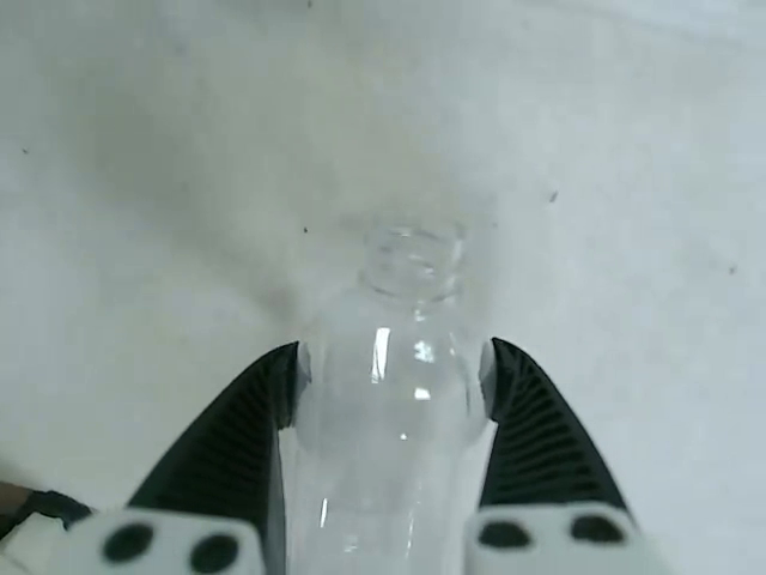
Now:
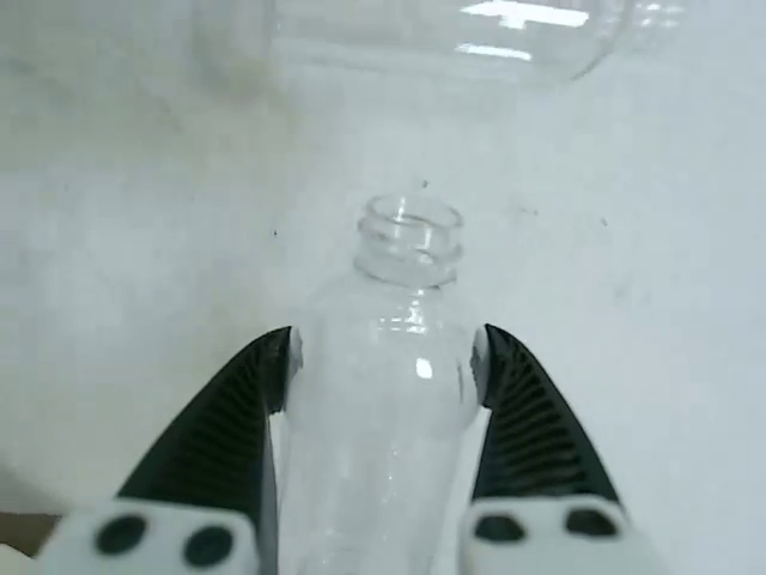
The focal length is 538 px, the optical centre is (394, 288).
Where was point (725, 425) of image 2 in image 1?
out of view
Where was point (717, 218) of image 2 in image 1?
out of view
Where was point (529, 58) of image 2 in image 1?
out of view
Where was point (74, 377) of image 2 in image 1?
[40, 323]
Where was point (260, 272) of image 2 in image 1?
[284, 242]
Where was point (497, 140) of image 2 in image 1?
[705, 108]
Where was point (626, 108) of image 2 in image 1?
out of view
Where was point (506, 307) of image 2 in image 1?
[636, 364]
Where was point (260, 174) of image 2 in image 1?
[302, 98]
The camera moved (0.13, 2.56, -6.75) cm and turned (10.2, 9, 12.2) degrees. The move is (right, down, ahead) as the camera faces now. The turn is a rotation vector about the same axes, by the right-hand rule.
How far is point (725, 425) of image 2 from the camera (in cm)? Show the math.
Match in image 1: out of view, so can't triangulate
Depth by eye ≈ 24.1 cm
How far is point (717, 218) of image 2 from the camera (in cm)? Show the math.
Match in image 1: out of view, so can't triangulate
Depth by eye ≈ 21.0 cm
